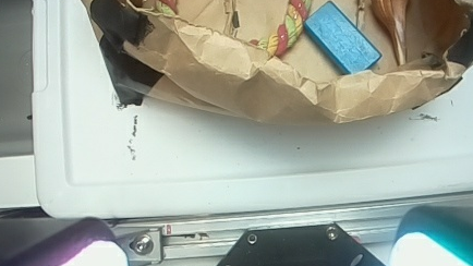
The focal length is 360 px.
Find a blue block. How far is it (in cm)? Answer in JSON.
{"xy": [342, 37], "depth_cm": 27.8}
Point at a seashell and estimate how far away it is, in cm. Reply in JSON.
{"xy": [391, 4], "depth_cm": 27.5}
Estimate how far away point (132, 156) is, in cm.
29.9
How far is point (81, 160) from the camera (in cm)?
29.9
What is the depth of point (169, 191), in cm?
29.5
